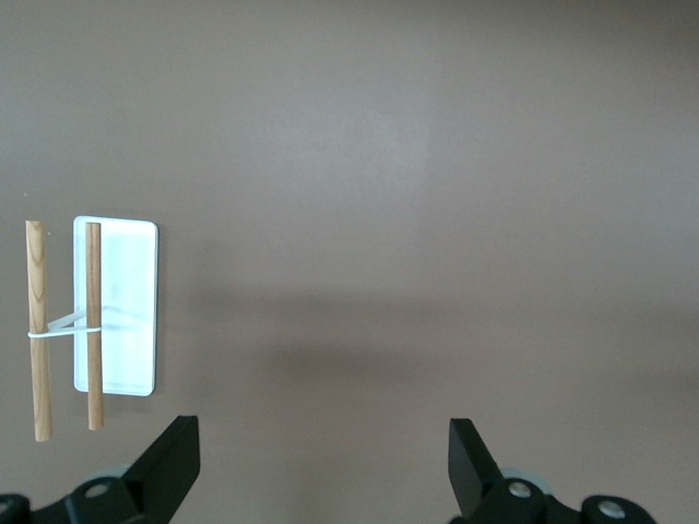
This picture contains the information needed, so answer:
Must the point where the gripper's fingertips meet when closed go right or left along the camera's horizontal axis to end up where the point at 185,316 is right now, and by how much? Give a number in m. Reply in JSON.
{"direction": "left", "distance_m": 0.217}

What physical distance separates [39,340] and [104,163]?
0.23 meters

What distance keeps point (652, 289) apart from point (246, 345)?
22.30 inches

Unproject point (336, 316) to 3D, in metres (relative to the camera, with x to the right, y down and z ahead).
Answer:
(-0.022, 0.067, 0.577)

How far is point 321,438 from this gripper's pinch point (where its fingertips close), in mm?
476

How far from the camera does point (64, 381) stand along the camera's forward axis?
1.907ft

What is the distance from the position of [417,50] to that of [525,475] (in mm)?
610

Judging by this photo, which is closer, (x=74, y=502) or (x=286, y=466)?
(x=74, y=502)

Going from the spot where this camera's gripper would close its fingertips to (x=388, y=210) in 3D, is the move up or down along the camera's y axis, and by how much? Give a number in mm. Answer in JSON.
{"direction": "up", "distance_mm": 137}

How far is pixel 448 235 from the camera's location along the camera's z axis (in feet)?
1.85

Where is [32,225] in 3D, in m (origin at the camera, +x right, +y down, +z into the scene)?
(-0.321, -0.041, 0.419)

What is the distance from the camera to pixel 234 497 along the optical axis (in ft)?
2.01

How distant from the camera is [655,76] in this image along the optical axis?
21.30 inches

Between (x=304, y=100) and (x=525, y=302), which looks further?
(x=525, y=302)

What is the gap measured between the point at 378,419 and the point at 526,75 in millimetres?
502

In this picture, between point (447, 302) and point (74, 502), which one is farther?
point (447, 302)

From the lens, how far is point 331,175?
0.55 m

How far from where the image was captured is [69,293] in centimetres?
56.4

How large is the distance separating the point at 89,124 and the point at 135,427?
414 millimetres

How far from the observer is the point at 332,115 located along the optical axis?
0.54 m

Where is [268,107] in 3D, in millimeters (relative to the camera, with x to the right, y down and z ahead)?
(-108, -203, 537)

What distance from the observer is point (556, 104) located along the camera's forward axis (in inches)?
21.38

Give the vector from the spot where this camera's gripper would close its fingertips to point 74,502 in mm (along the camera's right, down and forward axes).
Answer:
(-55, -6, -65)

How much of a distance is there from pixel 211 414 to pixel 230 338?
0.12m

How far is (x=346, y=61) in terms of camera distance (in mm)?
531
